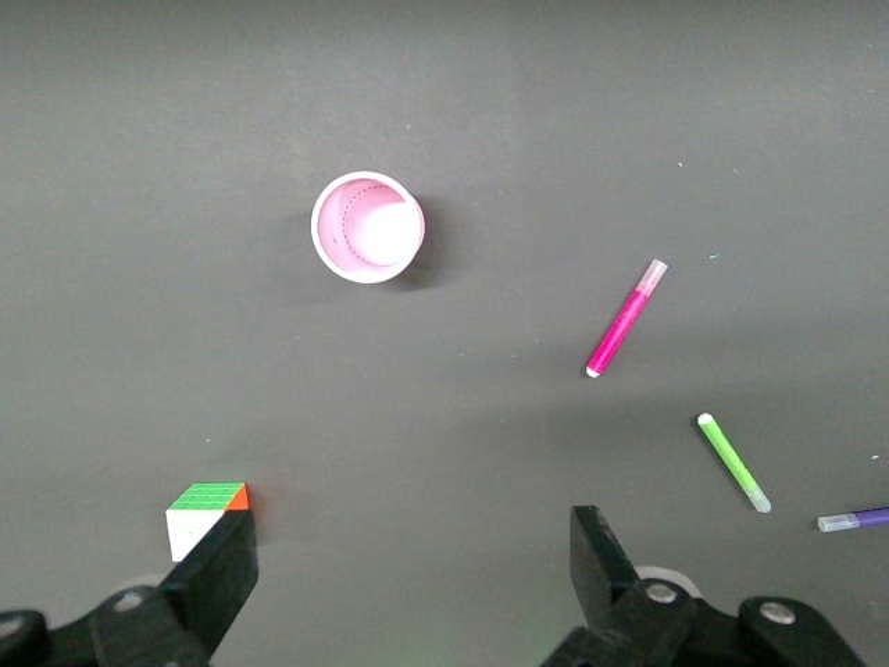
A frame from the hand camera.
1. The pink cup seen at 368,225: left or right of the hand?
It's left for the pink cup seen at 368,225.
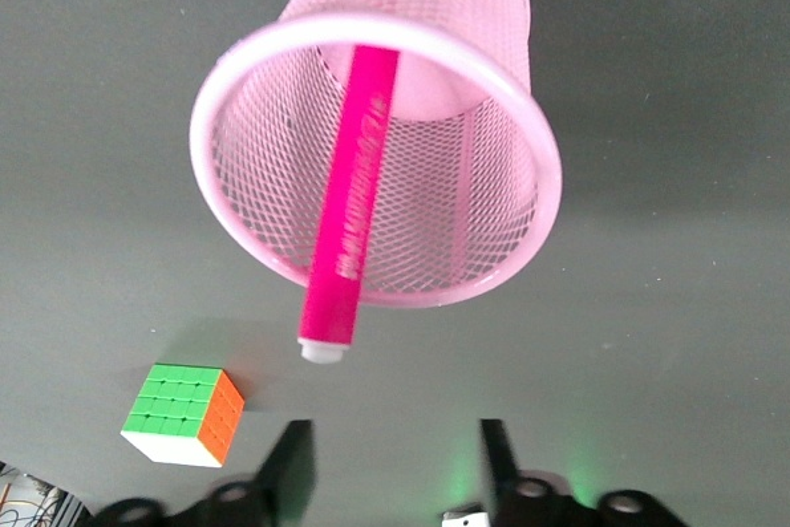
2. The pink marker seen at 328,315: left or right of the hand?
It's left for the pink marker seen at 328,315.
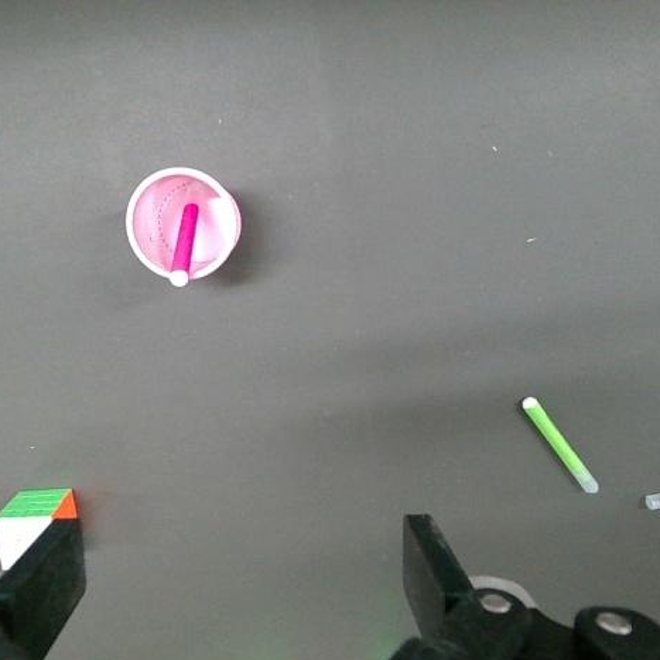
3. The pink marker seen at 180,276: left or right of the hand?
It's left for the pink marker seen at 180,276.
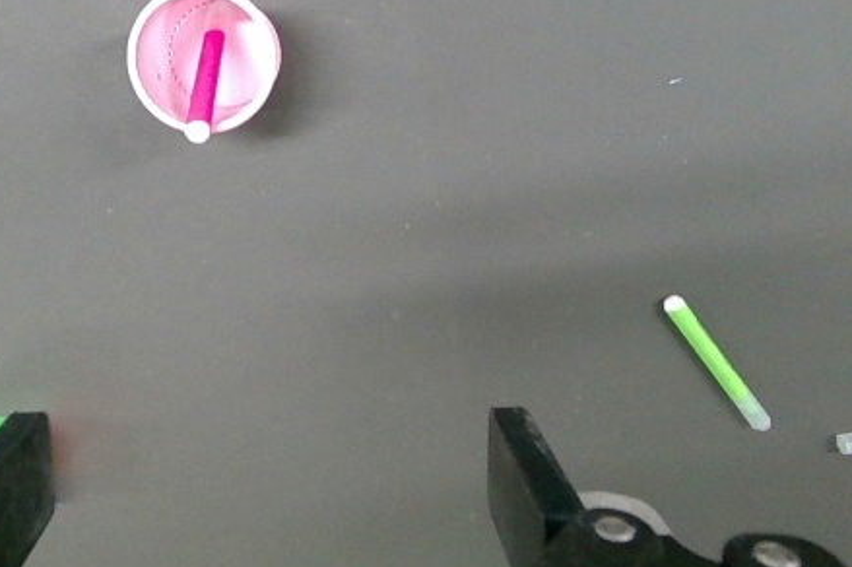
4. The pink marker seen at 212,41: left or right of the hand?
It's left for the pink marker seen at 212,41.
